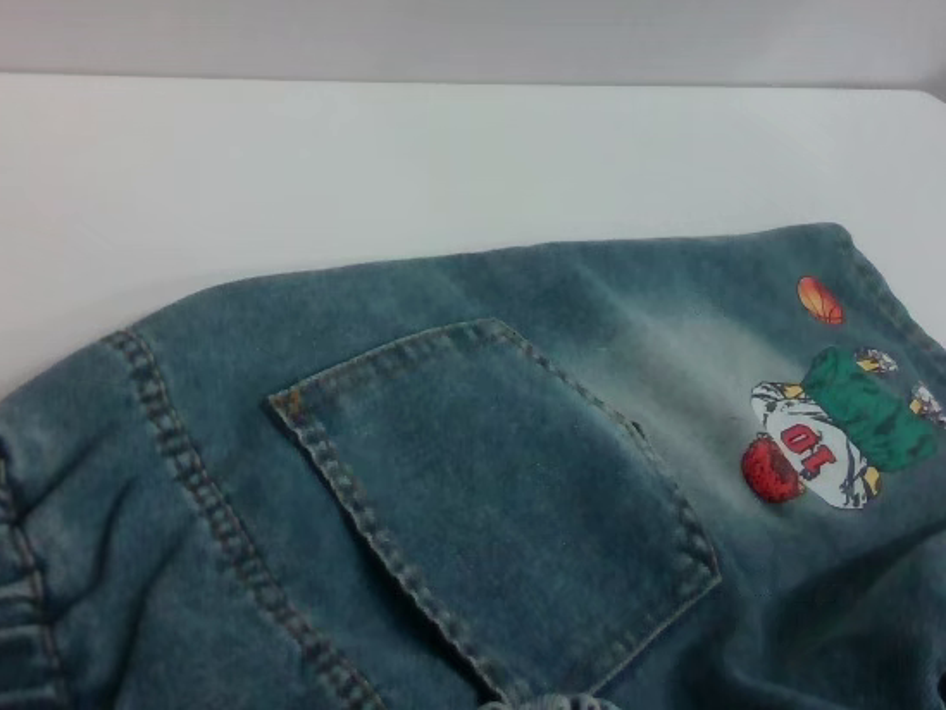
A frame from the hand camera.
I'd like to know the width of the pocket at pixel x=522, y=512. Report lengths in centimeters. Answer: 12.0 cm
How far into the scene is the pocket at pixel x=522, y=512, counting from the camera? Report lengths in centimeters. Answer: 33.1 cm
